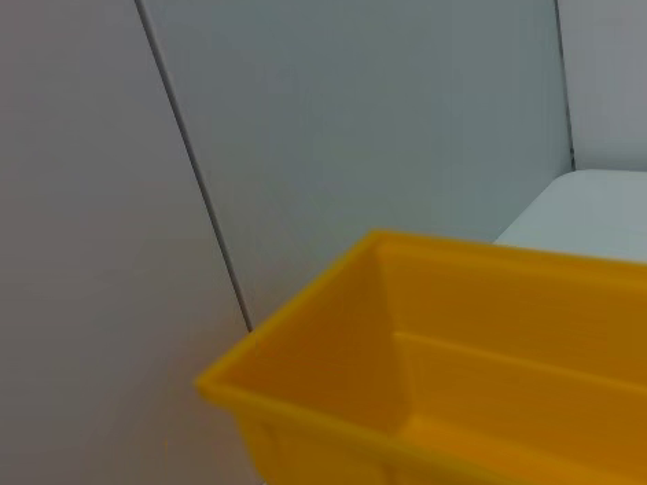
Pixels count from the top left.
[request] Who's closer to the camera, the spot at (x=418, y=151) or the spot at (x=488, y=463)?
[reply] The spot at (x=488, y=463)
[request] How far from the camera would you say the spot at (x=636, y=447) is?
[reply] Around 39.8 centimeters
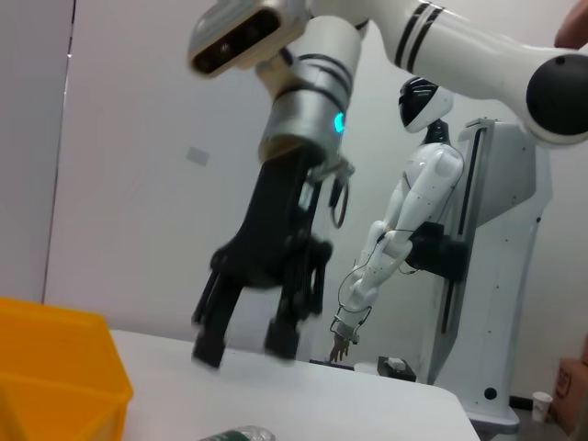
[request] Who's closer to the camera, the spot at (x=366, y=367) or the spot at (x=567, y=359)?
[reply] The spot at (x=366, y=367)
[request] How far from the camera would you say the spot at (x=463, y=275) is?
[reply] Around 200.2 centimeters
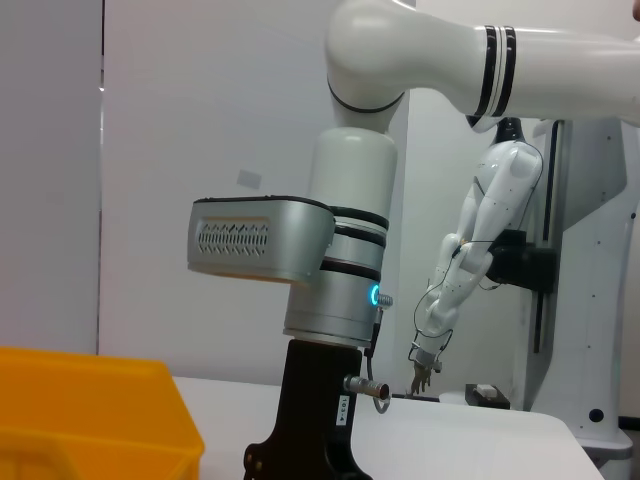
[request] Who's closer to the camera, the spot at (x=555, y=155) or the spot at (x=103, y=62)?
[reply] The spot at (x=103, y=62)
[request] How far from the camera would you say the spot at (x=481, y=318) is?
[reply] Around 253.5 centimeters
